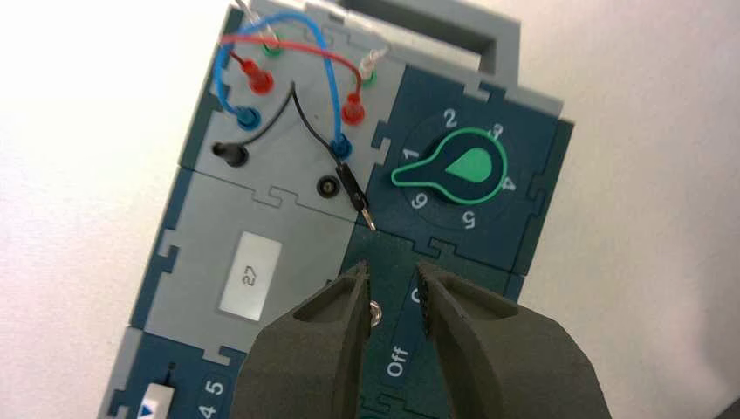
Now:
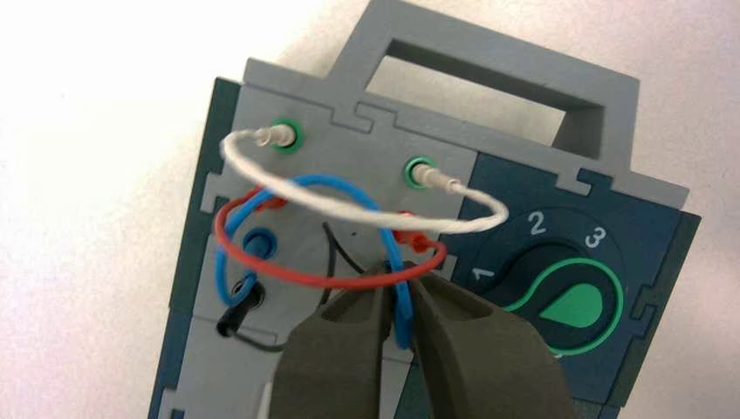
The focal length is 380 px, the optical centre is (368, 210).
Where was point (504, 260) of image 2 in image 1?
[427, 144]
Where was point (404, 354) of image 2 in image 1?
[350, 214]
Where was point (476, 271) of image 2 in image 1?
[405, 151]
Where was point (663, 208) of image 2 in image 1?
[545, 117]
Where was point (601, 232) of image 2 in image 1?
[499, 128]
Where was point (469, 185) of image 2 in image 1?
[400, 87]
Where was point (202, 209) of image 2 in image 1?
[211, 91]
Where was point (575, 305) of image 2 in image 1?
[471, 164]
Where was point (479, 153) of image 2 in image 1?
[407, 66]
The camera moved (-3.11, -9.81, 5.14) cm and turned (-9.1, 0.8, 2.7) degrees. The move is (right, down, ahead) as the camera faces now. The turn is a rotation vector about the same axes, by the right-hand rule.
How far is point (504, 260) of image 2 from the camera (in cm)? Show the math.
Same point in image 1: (427, 144)
Lens distortion: small
With the camera's turn undone = (427, 144) rotated by (9.1, -0.8, -2.7) degrees = (419, 77)
Disparity in y = 77 - 260 = -183 px
Pixels from centre = 77 - 210 = -133 px
Depth = (focal length * move down - pixels from centre * move ahead) / disparity = (380 * (-9.81) - (-133) * 5.14) / (-183) = (-3727.8 - (-683.62)) / (-183) = -3044.18 / (-183) = 16.6 cm
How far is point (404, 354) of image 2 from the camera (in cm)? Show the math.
Same point in image 1: (350, 214)
Lens distortion: small
With the camera's turn undone = (350, 214) rotated by (9.1, -0.8, -2.7) degrees = (343, 154)
Disparity in y = 154 - 354 = -200 px
Pixels from centre = 154 - 210 = -56 px
Depth = (focal length * move down - pixels from centre * move ahead) / disparity = (380 * (-9.81) - (-56) * 5.14) / (-200) = (-3727.8 - (-287.84)) / (-200) = -3439.96 / (-200) = 17.2 cm
